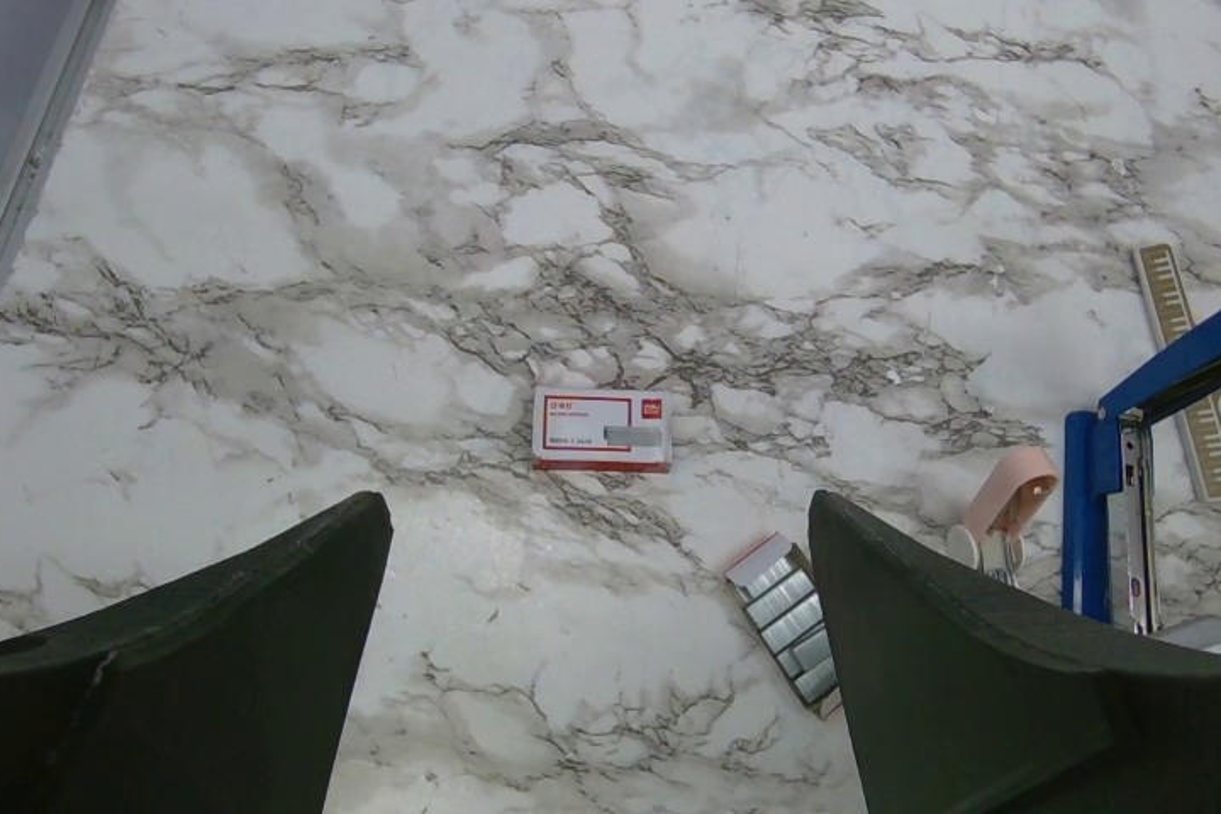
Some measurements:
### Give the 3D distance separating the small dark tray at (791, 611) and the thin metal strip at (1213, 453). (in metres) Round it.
It's about 0.25 metres.

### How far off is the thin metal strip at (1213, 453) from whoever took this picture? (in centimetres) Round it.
That's 39 centimetres.

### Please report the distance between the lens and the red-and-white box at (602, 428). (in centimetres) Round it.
Somewhere near 36 centimetres.

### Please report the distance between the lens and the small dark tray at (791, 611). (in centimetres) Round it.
Approximately 36 centimetres.

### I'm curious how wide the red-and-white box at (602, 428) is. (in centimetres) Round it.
About 4 centimetres, judging by the image.

